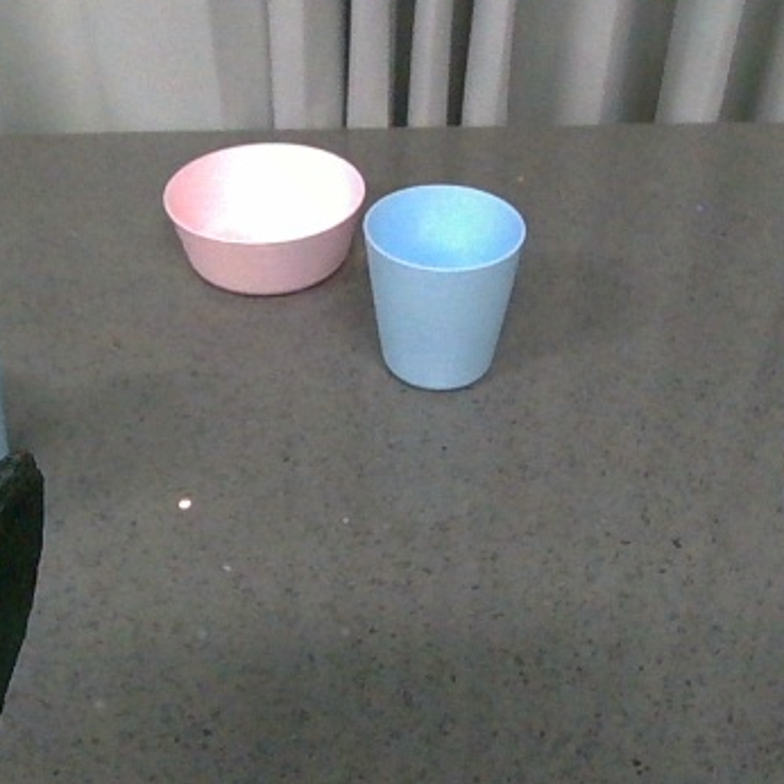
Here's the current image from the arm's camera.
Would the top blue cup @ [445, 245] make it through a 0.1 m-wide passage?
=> Yes
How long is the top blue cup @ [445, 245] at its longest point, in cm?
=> Roughly 10.3 cm.
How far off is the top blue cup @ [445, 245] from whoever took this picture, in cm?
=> Maybe 46.8 cm.
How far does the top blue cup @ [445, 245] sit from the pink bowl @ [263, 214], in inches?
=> Approximately 6.5 in.
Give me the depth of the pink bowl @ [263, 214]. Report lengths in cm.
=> Roughly 59.5 cm from the viewpoint.
